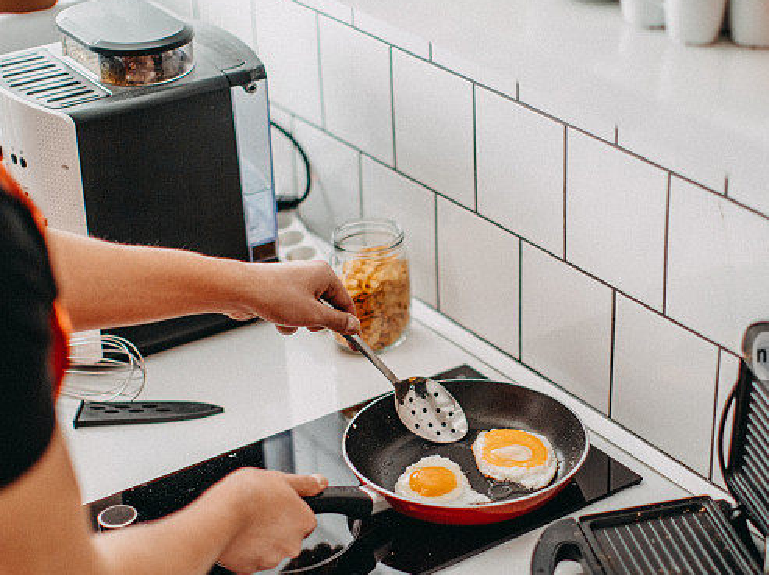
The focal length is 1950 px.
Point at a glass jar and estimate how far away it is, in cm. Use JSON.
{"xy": [375, 278], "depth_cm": 198.7}
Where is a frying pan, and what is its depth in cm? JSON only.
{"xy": [404, 448], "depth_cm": 185.1}
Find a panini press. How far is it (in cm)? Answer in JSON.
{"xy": [743, 535], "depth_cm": 165.6}
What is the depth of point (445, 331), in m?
2.100
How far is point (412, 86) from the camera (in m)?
2.020
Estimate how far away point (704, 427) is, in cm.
177.4
